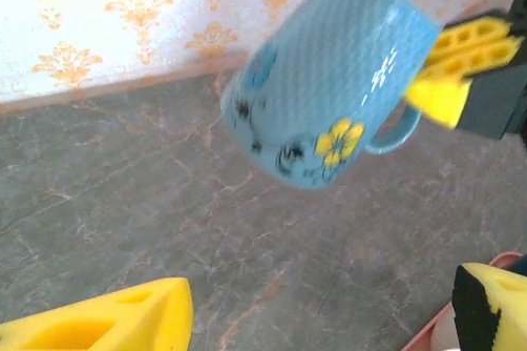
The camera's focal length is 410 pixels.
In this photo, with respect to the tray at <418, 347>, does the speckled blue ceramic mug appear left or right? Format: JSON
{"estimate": "left"}

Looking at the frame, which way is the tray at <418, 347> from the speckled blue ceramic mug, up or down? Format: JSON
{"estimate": "down"}

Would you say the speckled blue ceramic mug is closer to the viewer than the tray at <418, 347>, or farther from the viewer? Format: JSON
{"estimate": "closer"}

